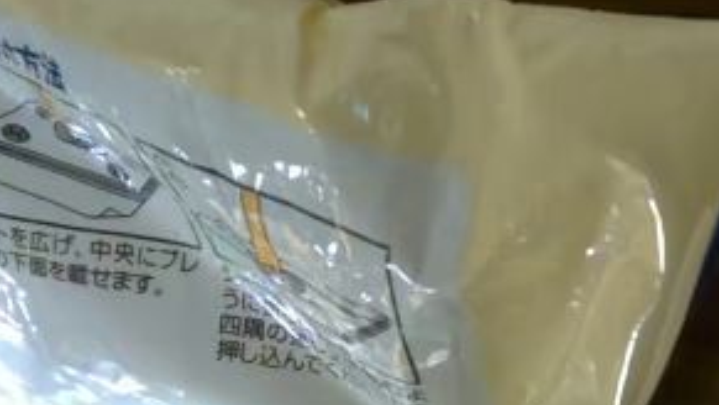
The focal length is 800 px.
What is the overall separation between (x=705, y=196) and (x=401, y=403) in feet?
0.138

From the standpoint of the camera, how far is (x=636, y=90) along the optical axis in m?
0.065

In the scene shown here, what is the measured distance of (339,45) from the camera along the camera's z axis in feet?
0.269

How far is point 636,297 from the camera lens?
0.070 m

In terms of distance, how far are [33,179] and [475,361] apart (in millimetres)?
67

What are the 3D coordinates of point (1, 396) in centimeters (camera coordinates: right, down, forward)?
(-5.3, 3.0, 13.3)

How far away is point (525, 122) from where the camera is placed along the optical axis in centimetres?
7.1

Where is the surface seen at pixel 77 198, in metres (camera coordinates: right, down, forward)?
(-0.035, 0.000, 0.112)

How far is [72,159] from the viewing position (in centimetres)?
11.2

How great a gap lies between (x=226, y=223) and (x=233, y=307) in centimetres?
1.2

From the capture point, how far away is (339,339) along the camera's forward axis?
0.303ft

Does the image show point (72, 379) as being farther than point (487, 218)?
Yes

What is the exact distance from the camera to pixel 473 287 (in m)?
0.078

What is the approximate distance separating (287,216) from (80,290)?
0.125 feet

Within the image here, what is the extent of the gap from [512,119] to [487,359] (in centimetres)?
2.5

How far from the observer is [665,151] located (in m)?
0.065

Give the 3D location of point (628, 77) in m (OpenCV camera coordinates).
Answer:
(0.023, -0.011, 0.065)

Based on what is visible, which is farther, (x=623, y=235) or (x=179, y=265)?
(x=179, y=265)

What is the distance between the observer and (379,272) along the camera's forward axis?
8.5cm

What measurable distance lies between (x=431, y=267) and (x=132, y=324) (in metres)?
0.047

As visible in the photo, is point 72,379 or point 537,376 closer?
point 537,376
